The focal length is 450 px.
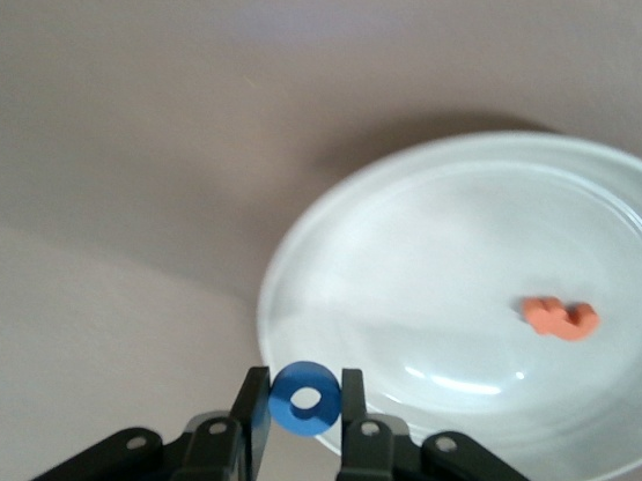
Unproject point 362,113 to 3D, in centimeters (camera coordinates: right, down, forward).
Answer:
(1.6, -5.0, 17.5)

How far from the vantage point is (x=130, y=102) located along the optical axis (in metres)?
0.190

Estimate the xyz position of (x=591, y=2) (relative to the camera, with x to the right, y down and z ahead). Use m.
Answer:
(0.091, -0.080, 0.144)

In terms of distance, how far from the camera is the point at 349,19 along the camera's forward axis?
159 mm

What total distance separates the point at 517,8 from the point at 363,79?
0.190 ft

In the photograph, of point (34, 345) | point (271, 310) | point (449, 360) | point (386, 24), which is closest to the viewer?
point (386, 24)

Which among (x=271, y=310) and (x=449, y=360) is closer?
(x=271, y=310)

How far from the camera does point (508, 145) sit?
0.154 m

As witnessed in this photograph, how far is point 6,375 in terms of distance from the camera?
0.294m

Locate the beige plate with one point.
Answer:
[450,244]

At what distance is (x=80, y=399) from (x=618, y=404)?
0.312 metres

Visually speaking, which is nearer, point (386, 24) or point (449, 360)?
point (386, 24)

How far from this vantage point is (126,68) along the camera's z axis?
0.599 ft

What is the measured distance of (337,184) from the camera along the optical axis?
0.628 feet

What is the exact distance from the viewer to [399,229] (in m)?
0.192

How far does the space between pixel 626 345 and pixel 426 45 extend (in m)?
0.163

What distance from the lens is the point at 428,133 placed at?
0.174 m

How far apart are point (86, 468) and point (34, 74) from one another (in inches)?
6.47
